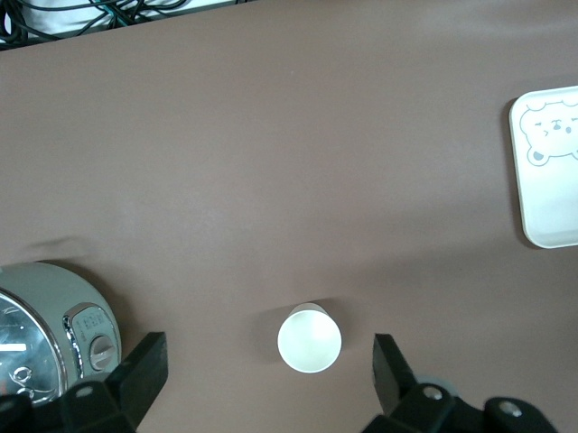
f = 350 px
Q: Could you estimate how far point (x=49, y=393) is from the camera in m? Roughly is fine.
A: 0.44 metres
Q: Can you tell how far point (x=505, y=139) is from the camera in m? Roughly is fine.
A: 0.50 metres
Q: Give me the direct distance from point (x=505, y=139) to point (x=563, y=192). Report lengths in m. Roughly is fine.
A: 0.11 metres
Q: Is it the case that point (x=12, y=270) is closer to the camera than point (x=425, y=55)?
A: yes
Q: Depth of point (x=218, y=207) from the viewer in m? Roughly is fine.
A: 0.51 metres
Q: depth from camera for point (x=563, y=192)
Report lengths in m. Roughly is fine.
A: 0.49 metres
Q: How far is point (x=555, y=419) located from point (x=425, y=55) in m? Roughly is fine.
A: 0.55 metres
